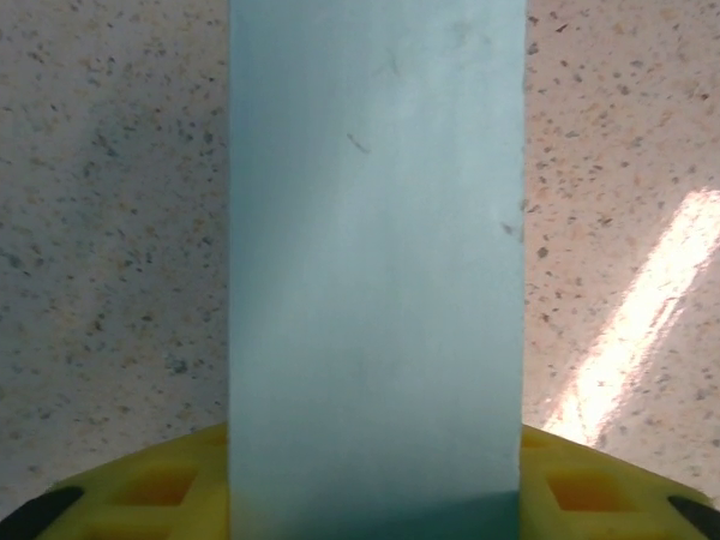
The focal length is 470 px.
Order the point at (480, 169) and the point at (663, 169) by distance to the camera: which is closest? The point at (480, 169)
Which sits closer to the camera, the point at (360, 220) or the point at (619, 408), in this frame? The point at (360, 220)
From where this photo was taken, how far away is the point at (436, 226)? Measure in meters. About 0.061 m
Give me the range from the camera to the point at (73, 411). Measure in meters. About 0.174 m
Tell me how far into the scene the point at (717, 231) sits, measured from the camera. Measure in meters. About 0.159 m
